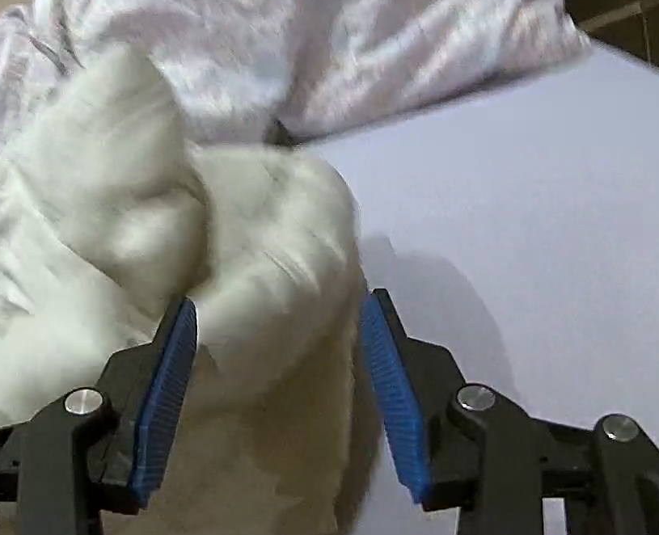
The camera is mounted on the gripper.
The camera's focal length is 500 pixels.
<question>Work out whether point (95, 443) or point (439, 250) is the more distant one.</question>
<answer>point (439, 250)</answer>
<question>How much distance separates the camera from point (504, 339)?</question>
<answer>about 0.278 m</answer>
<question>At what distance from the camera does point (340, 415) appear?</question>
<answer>about 0.233 m</answer>
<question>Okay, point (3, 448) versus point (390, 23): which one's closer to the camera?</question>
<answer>point (3, 448)</answer>
